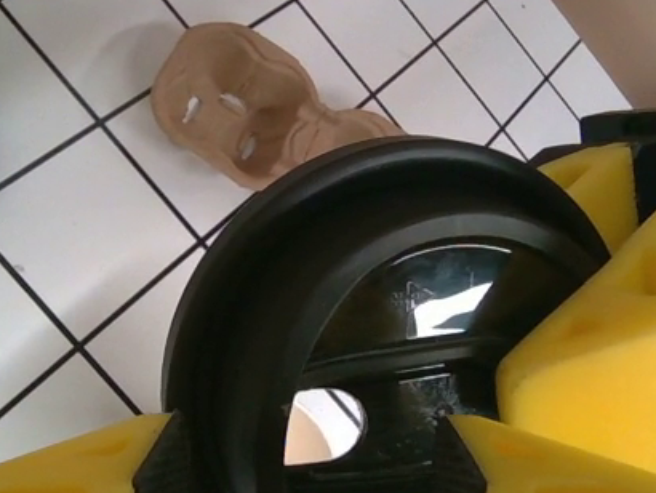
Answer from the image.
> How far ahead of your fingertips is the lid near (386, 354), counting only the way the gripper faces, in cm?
1.1 centimetres
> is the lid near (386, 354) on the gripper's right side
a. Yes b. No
a. Yes
